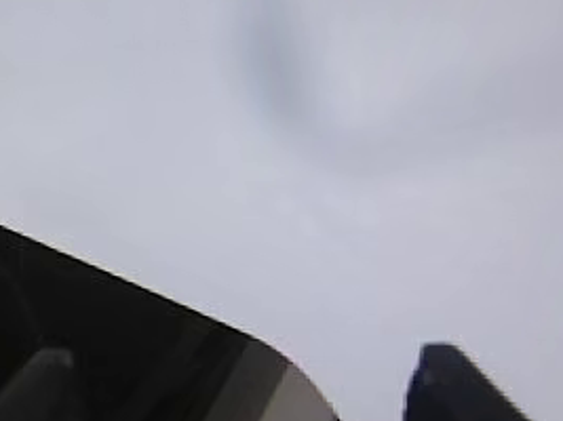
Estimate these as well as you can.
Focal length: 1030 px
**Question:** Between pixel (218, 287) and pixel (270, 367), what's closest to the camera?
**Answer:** Going with pixel (218, 287).

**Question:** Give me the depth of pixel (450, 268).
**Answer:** That's 29.3 centimeters.

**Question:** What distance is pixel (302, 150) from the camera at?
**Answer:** 29.0 centimeters, roughly.

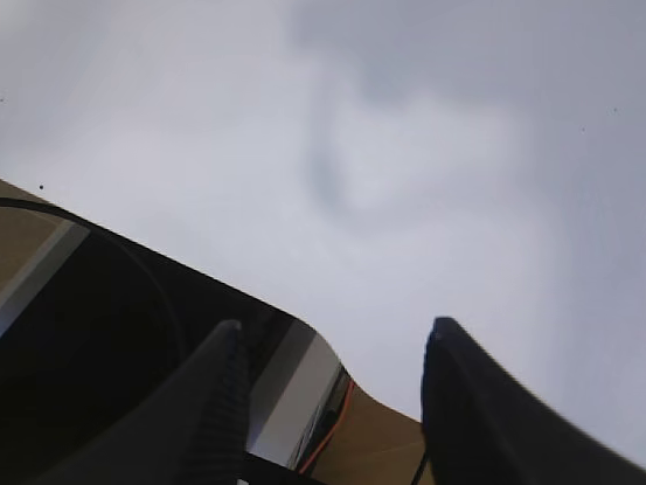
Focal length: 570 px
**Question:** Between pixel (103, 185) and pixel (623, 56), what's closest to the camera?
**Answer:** Going with pixel (623, 56).

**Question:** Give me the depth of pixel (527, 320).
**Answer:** That's 28.9 centimeters.

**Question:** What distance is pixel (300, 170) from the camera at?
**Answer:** 28.6 centimeters, roughly.

